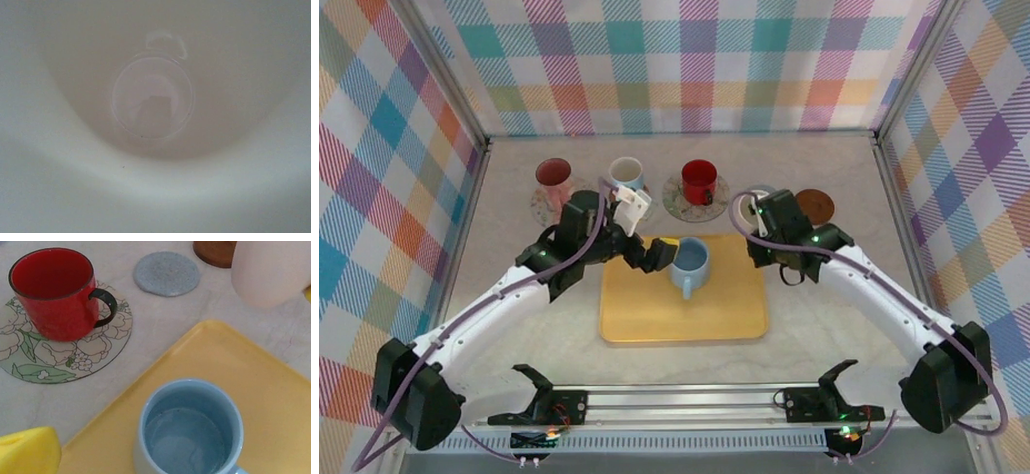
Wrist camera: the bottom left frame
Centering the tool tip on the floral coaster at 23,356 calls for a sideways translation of 21.6 cm left.
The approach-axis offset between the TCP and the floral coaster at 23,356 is 23.2 cm.
